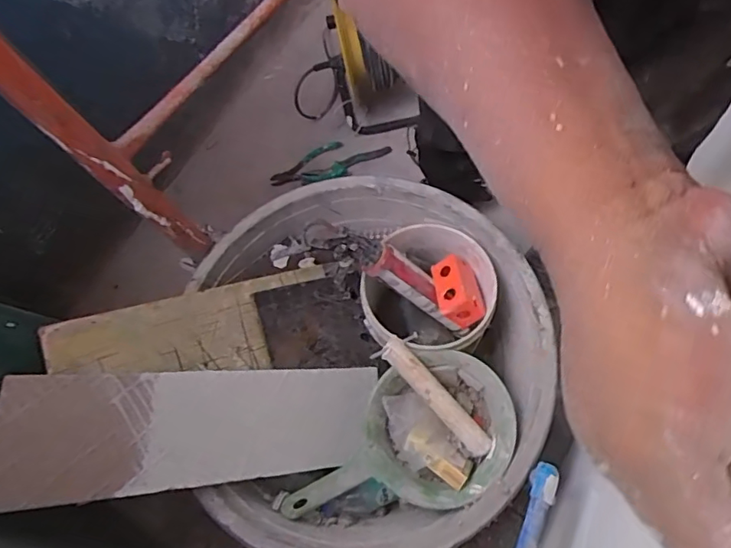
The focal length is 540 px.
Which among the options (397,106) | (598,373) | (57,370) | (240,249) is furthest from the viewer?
(397,106)

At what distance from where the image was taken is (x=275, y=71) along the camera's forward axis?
1.286 metres

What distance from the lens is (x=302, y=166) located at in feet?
3.837

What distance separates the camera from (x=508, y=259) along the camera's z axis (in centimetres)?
85.6

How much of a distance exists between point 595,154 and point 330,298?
2.550 feet

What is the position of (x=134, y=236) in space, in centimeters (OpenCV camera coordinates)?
(-48.7, -8.4, 119.6)

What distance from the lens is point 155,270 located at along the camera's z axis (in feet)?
4.116

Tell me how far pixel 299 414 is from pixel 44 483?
317mm

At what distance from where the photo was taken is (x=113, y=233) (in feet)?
3.755

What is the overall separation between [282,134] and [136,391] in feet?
2.500

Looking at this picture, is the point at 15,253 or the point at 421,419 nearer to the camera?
the point at 421,419

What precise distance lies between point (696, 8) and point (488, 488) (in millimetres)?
607

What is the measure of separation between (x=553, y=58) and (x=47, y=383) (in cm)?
73.5

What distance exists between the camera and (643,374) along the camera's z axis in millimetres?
135

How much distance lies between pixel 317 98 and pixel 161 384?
696 mm

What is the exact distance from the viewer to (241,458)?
2.618ft

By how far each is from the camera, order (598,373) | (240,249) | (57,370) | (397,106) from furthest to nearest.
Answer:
(397,106)
(240,249)
(57,370)
(598,373)

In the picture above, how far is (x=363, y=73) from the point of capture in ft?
3.461

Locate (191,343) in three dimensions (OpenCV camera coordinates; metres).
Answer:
(-0.247, 0.096, 0.820)

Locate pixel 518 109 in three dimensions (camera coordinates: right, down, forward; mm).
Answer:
(52, -56, 177)

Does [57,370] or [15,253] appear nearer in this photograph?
[57,370]

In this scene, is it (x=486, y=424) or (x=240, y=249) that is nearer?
(x=486, y=424)

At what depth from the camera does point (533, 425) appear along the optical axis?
75.8 centimetres
